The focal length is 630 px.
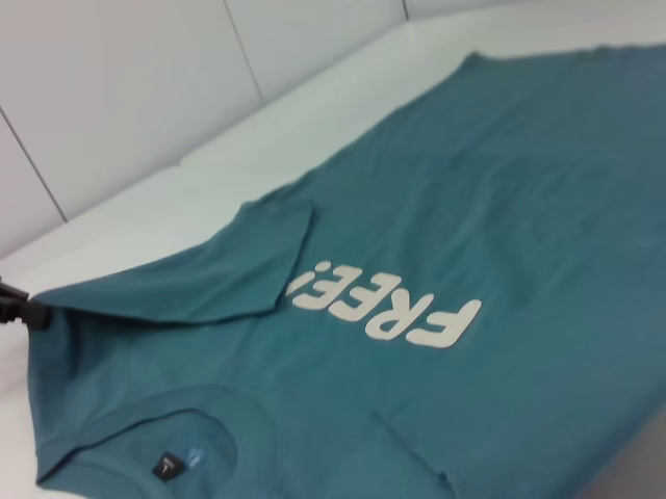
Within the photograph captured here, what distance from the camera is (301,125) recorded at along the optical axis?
920 mm

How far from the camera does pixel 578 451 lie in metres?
0.281

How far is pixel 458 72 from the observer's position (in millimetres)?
886

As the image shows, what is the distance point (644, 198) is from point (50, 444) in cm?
43.9

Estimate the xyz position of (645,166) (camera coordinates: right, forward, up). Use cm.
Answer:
(23.5, 48.8, 6.6)

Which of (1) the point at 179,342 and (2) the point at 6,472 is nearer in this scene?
(2) the point at 6,472

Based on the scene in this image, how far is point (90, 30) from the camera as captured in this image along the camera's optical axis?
884mm

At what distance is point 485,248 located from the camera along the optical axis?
45.4cm

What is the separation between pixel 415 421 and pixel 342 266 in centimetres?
19.6

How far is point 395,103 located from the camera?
855mm

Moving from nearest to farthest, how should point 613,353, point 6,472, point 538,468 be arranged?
1. point 538,468
2. point 613,353
3. point 6,472

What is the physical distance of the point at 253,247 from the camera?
59.4 cm

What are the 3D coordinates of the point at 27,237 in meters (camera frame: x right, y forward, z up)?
(-0.428, 0.875, 0.020)

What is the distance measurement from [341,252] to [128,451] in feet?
0.746

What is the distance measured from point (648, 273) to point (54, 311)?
0.438m

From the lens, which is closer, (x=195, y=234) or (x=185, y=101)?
(x=195, y=234)

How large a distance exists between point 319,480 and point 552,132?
422 mm

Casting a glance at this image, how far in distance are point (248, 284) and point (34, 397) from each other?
182 mm

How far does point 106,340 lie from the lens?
52.7cm

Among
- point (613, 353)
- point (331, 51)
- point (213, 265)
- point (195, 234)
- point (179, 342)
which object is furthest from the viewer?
point (331, 51)

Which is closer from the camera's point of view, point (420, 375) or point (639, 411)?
point (639, 411)

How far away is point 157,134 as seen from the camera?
3.205 feet

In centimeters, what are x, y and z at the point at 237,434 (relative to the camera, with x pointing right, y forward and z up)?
(-5.9, 37.0, -10.6)
